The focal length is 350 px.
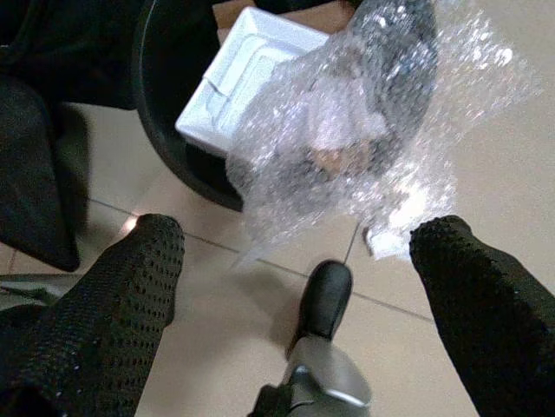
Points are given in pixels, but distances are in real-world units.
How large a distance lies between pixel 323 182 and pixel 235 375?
0.446 m

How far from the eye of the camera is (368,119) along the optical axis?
239 mm

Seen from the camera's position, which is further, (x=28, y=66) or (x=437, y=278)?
(x=28, y=66)

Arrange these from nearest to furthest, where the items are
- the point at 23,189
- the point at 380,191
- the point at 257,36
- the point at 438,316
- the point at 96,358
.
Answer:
the point at 96,358
the point at 438,316
the point at 380,191
the point at 257,36
the point at 23,189

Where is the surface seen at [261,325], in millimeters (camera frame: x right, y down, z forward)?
(-25, 188, 553)

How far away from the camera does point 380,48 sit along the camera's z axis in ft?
0.792

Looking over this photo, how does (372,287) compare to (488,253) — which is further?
(372,287)

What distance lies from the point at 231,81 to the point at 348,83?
0.120m

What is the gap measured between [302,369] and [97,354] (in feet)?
0.856

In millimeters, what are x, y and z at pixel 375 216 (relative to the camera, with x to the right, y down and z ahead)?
(66, 7, 236)

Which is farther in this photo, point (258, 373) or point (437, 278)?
point (258, 373)

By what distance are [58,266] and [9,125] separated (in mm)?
253

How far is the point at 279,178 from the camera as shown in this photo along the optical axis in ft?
0.802

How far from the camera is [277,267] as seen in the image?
54.8cm

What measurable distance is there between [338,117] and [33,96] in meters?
0.358

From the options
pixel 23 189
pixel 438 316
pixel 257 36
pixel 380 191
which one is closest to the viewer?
pixel 438 316

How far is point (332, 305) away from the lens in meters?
0.524

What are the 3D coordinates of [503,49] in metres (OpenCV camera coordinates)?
(0.151, -0.105, 0.231)

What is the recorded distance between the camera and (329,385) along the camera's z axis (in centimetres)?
26.0

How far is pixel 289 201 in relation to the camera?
9.29 inches

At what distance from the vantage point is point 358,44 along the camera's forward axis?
24.9 centimetres

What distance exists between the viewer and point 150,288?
7.7cm

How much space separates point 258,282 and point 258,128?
0.335 metres
